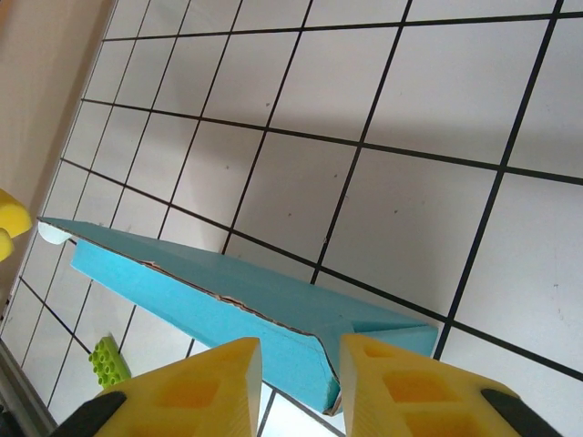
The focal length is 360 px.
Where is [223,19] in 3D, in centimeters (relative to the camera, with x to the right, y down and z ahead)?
(-7.7, -23.0, 40.5)

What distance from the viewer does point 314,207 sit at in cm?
29.1

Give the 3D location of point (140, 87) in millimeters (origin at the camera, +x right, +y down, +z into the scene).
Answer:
(-201, -179, 477)

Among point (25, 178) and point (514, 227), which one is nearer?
point (514, 227)

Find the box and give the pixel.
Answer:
(205, 296)

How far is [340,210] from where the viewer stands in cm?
27.7

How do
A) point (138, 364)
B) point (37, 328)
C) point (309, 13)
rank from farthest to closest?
point (37, 328) > point (138, 364) > point (309, 13)

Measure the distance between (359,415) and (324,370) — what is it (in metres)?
0.055

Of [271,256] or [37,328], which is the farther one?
[37,328]

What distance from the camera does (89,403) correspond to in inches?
2.41

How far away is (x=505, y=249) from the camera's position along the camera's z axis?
21.2 cm

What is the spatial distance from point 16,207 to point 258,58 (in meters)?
0.252

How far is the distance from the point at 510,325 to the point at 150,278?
0.653ft

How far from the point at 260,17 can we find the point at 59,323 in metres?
0.456

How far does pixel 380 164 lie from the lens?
267 mm

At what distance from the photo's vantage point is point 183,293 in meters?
0.165

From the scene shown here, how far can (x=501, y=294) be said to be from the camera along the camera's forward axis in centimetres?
20.8

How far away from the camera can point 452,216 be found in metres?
0.232
